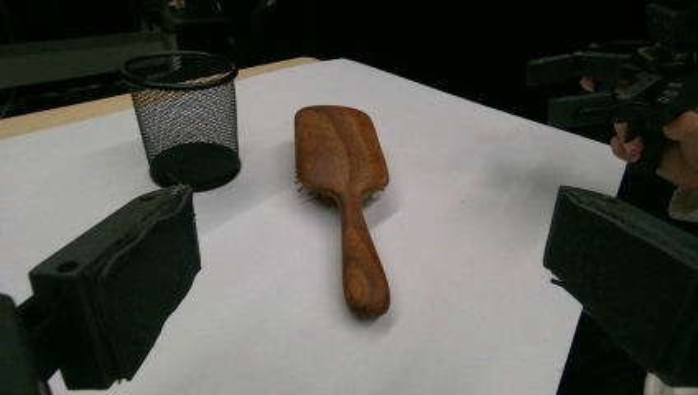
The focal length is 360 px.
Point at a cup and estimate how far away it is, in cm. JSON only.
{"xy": [201, 137], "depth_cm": 29.3}
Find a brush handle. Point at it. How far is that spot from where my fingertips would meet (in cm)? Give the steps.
Where the fingertips would meet: at (380, 204), depth ≈ 11.2 cm
Brush handle: at (367, 292), depth ≈ 22.3 cm
Forward = object depth - fingertip depth = 22.3 - 11.2 = 11.1 cm
Right of the fingertips ≈ 0.2 cm
Down from the fingertips ≈ 5.7 cm
Total distance = √(forward² + right² + down²) = √(11.1² + 0.2² + 5.7²) = 12.5 cm
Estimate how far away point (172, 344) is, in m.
0.204
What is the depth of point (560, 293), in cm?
26.9
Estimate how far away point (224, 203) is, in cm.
31.0
